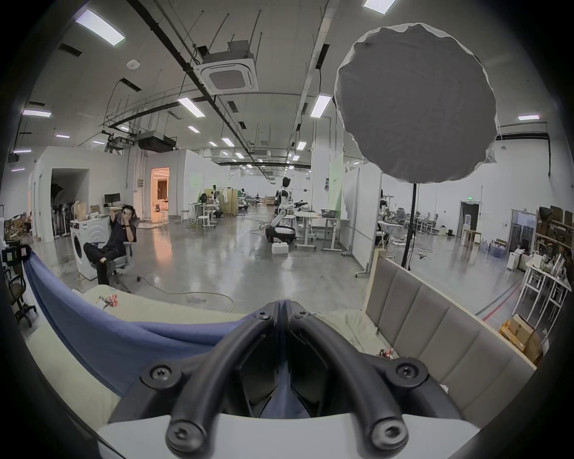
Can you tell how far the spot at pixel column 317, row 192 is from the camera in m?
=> ~5.47 m
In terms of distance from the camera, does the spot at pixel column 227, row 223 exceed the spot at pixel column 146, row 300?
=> yes
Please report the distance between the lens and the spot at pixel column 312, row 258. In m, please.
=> ~3.15 m
